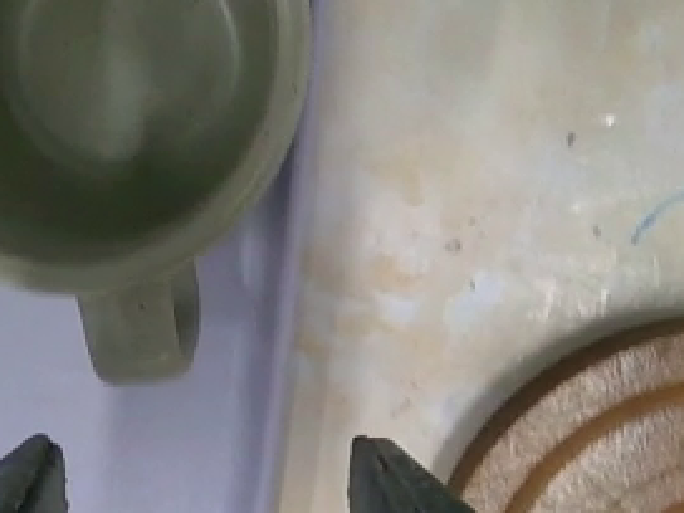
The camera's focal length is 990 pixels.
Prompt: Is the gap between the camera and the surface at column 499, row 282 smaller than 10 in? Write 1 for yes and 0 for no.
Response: 1

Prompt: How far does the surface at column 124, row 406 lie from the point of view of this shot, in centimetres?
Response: 19.0 cm.

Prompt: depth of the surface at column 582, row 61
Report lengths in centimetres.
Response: 18.7 cm.

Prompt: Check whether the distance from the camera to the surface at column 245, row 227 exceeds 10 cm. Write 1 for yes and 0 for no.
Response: 1

